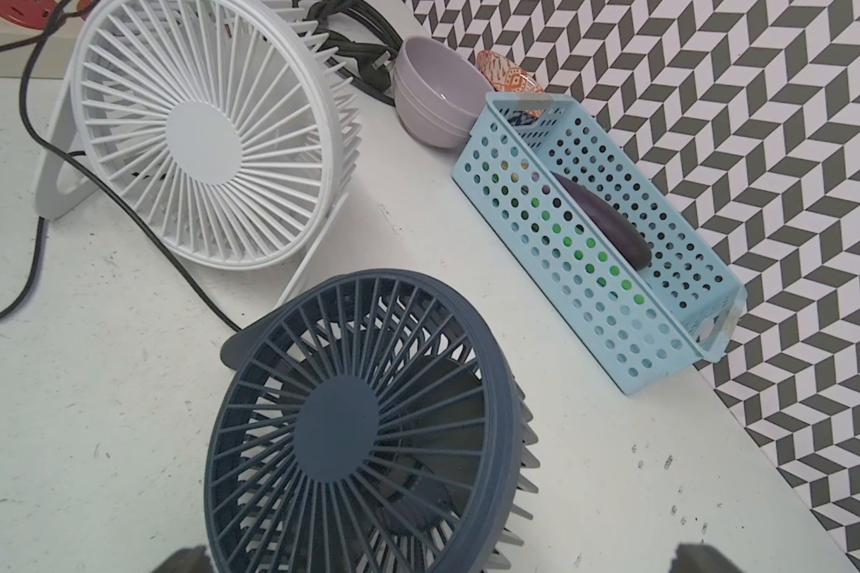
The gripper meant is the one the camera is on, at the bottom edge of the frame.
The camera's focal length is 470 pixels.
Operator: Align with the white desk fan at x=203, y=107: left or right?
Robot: left
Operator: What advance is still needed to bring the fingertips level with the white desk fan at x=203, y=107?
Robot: 17 centimetres
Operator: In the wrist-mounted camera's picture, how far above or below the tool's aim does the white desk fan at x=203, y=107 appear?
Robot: up by 6 centimetres
